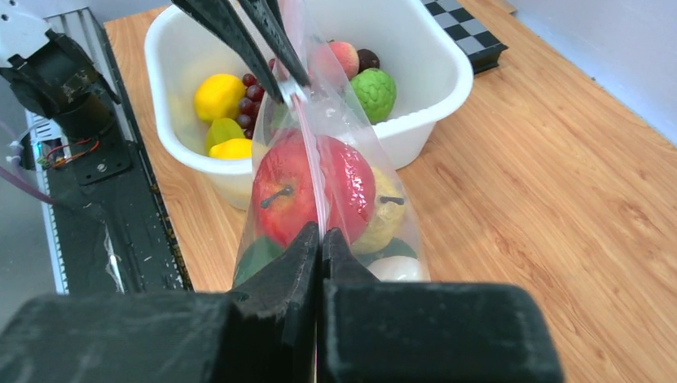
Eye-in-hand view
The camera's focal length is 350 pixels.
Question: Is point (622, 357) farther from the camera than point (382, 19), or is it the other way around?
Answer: point (382, 19)

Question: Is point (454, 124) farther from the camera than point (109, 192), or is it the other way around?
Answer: point (454, 124)

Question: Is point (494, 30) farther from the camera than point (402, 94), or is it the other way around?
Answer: point (494, 30)

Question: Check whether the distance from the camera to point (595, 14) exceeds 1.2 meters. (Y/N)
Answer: N.

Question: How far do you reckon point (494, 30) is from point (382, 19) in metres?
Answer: 0.280

